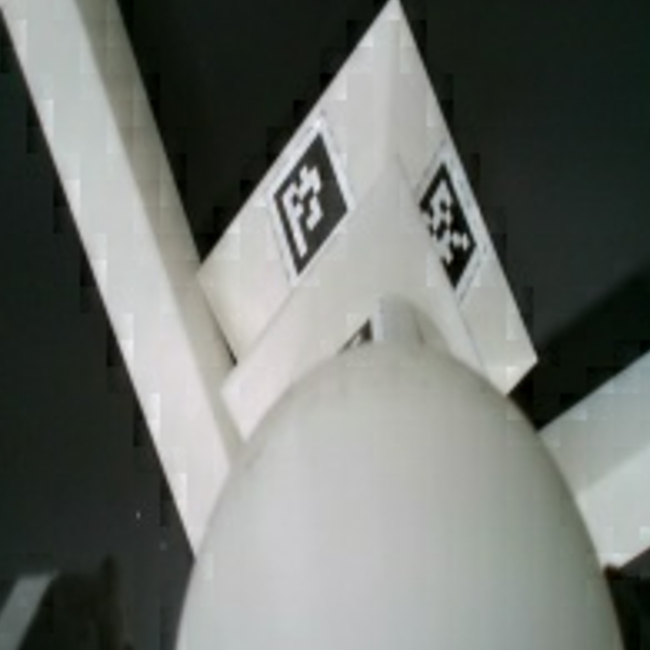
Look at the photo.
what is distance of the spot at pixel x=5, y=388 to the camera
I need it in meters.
Looking through the camera, the spot at pixel x=5, y=388 is about 0.204 m away.
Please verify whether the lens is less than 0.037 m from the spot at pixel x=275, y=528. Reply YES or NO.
NO
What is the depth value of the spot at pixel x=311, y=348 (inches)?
From the lens, the spot at pixel x=311, y=348 is about 5.4 in away.
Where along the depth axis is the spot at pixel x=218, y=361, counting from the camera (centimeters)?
The z-distance from the camera to the spot at pixel x=218, y=361 is 18.5 cm.
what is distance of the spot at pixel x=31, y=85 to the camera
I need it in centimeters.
From the viewpoint of this photo, the spot at pixel x=31, y=85 is 15.2 cm away.
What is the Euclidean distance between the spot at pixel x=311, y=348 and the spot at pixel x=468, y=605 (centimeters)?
The straight-line distance between the spot at pixel x=311, y=348 and the spot at pixel x=468, y=605 is 8.0 cm.
